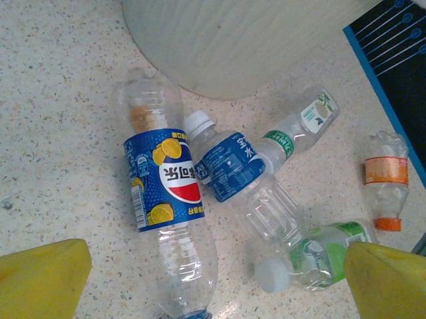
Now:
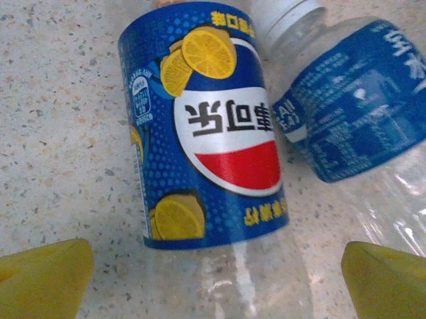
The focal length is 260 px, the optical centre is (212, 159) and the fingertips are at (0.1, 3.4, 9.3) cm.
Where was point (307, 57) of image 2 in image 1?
[209, 146]
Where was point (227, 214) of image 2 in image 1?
[182, 210]
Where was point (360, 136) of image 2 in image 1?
[230, 179]
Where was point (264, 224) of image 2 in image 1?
[195, 214]
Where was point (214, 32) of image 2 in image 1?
[173, 140]
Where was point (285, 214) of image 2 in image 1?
[203, 212]
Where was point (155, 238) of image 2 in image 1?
[150, 224]
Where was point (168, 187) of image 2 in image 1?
[157, 201]
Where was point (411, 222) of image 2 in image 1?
[252, 213]
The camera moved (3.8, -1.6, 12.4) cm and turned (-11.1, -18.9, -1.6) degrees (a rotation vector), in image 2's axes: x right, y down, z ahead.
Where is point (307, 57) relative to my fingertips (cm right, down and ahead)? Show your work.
In image 1: (209, 146)
Lens distortion: small
Without the rotation = (209, 146) rotated by (11.1, 18.9, 1.6) degrees = (300, 93)
Shift in y = 93 − 57 = 36 px
Pixels from centre = 93 − 159 = -66 px
Depth = (focal length × move down − pixels from centre × move ahead) / shift = (260 × (-1.6) − (-66) × 12.4) / 36 = (-416 − (-818.4)) / 36 = 402.4 / 36 = 11.2 cm
Right of the camera = (x − centre x) × depth / focal length = (307 − 212) × 11.2 / 260 = 4.1 cm
Down from the camera = (y − centre y) × depth / focal length = (57 − 159) × 11.2 / 260 = -4.4 cm
From the fingertips = (right, down, depth) − fingertips = (4.1, -4.4, 11.2) − (0.1, 3.4, 9.3) = (4.0, -7.8, 1.9) cm
Is that point where the fingertips would close? no
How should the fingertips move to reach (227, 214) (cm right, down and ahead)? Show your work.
In image 1: (182, 210)
Lens distortion: small
Without the rotation = (182, 210) rotated by (11.1, 18.9, 1.6) degrees = (268, 159)
Shift in y = 159 − 214 = -55 px
Pixels from centre = 159 − 159 = 0 px
Depth = (focal length × move down − pixels from centre × move ahead) / shift = (260 × (-1.6) − 0 × 12.4) / (-55) = (-416 − 0) / (-55) = -416 / (-55) = 7.6 cm
Right of the camera = (x − centre x) × depth / focal length = (227 − 212) × 7.6 / 260 = 0.4 cm
Down from the camera = (y − centre y) × depth / focal length = (214 − 159) × 7.6 / 260 = 1.6 cm
From the fingertips = (right, down, depth) − fingertips = (0.4, 1.6, 7.6) − (0.1, 3.4, 9.3) = (0.3, -1.8, -1.7) cm
Is that point where the fingertips would close? no
